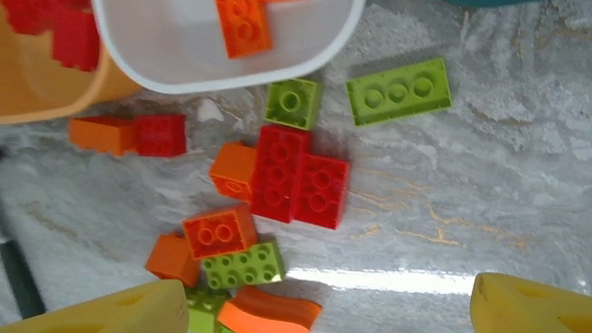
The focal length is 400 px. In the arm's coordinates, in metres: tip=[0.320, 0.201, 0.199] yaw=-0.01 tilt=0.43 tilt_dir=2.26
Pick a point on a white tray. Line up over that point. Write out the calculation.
White tray: pixel (151, 4)
Spot straight below the gripper: (403, 168)
Offset right in the image ≈ -0.170 m
Offset up in the image ≈ 0.116 m
Image right, in the arm's axes = (cos(yaw), sin(yaw)) = (cos(-0.01), sin(-0.01)) = (1.000, -0.010)
Image up, in the arm's axes = (-sin(yaw), cos(yaw)) = (0.010, 1.000)
Move = offset right × image right + offset up × image up = -0.170 × (1.000, -0.010) + 0.116 × (0.010, 1.000) = (-0.169, 0.118) m
New position = tip + move = (0.320, 0.201) + (-0.169, 0.118) = (0.151, 0.319) m
Distance to move = √((-0.169)² + 0.118²) = 0.206 m
Lined up to begin with (within 0.02 m)? 0.206 ≥ 0.02, so no
